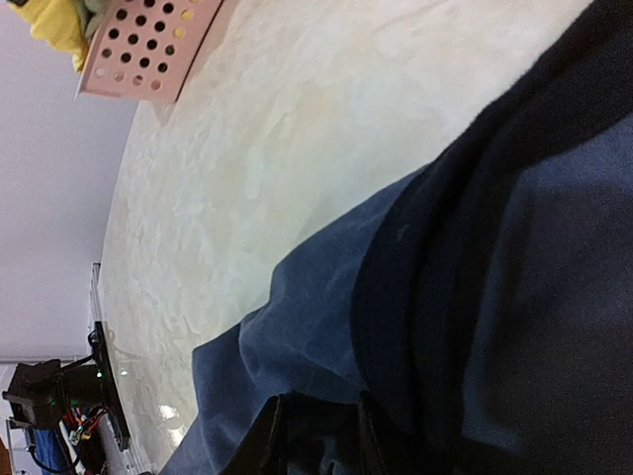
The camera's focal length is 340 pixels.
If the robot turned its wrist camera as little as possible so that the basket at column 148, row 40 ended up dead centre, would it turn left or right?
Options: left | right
left
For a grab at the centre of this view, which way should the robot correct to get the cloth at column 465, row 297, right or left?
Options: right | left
right
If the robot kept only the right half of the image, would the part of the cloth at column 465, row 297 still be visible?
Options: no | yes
yes
